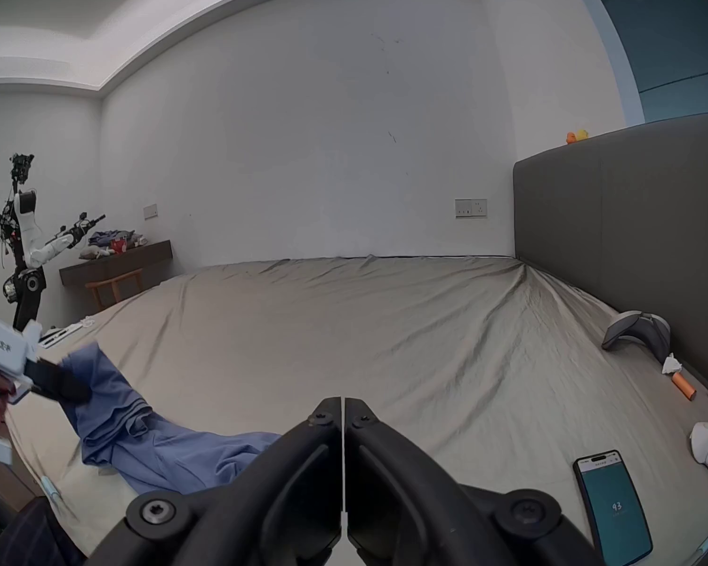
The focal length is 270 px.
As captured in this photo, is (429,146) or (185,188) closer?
(429,146)

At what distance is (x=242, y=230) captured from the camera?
1.54 metres

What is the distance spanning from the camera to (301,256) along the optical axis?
1.53m

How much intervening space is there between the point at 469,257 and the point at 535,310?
0.72 m

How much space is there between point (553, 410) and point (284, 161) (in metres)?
1.56

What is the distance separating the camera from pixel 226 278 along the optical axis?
1.25 m

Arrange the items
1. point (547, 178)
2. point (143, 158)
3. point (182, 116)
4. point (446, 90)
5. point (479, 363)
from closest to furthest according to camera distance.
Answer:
point (479, 363), point (547, 178), point (446, 90), point (182, 116), point (143, 158)

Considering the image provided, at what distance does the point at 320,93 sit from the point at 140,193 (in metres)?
1.57

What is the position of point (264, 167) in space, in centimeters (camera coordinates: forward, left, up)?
(141.0, 51.4, 67.5)

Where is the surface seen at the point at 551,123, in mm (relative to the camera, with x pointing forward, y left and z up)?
(840, -890, 714)

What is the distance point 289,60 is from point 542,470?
6.285 feet

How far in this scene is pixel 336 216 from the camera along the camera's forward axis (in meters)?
1.43

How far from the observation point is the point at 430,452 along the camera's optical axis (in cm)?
27.8

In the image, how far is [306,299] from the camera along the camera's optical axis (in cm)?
86.4

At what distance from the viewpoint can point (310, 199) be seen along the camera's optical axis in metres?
1.43

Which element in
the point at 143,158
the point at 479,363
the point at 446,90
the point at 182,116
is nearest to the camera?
the point at 479,363

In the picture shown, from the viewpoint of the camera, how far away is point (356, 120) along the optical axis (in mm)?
1264

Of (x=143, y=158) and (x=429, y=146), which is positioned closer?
(x=429, y=146)

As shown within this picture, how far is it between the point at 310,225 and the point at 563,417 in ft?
4.62

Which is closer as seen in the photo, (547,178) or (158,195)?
(547,178)

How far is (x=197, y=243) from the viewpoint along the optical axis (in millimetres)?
1619

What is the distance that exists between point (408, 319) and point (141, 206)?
2.17 metres

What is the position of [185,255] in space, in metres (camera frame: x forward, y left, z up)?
(1.665, 1.209, 0.202)
